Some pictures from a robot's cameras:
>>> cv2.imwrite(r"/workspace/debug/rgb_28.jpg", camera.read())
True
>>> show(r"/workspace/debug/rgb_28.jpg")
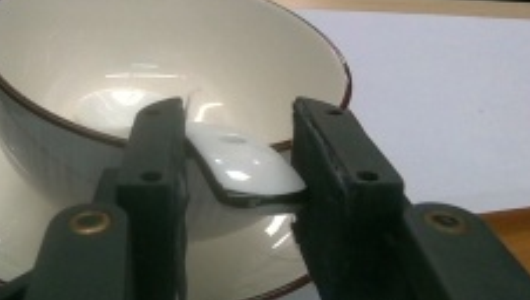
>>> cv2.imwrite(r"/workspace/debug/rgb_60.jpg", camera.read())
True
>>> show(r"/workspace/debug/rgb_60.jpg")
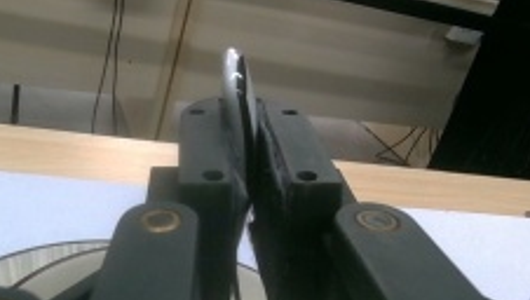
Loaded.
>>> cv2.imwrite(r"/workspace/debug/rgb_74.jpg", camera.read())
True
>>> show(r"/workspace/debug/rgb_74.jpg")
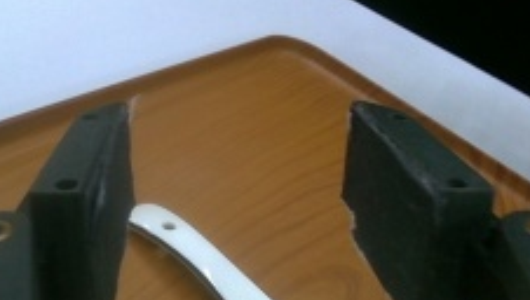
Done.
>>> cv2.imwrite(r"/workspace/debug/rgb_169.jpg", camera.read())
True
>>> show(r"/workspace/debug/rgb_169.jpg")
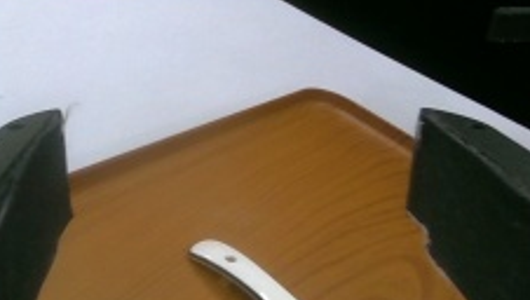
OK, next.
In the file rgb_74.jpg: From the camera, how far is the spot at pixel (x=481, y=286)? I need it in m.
around 0.077 m
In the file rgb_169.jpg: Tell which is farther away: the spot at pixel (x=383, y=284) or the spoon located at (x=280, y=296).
the spot at pixel (x=383, y=284)
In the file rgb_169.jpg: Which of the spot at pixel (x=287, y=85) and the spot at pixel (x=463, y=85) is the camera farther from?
the spot at pixel (x=463, y=85)
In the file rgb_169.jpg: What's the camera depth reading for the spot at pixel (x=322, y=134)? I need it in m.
around 0.392 m
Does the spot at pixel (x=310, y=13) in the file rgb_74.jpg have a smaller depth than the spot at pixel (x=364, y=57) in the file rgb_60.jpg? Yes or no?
yes
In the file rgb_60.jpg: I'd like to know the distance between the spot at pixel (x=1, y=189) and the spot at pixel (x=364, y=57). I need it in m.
around 1.471 m
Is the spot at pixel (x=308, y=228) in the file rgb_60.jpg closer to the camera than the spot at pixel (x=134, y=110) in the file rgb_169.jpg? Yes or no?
yes
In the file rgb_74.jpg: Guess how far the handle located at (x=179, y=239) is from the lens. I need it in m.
around 0.192 m
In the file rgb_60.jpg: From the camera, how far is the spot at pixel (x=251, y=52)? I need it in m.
around 1.484 m
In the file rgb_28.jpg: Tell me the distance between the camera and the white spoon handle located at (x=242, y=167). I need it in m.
around 0.094 m
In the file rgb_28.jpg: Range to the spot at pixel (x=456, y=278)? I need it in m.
around 0.063 m
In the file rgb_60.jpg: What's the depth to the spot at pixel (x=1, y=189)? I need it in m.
around 0.276 m
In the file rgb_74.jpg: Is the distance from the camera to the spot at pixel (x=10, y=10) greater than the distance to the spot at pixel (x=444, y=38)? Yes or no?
no
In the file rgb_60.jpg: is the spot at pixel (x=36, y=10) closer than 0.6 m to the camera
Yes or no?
no
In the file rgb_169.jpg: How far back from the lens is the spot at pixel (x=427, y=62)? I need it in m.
around 1.249 m
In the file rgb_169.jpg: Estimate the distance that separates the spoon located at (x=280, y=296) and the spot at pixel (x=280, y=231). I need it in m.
around 0.062 m
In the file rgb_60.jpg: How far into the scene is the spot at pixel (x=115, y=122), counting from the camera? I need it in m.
around 1.407 m
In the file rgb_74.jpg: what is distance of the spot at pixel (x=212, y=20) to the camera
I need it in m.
around 0.396 m
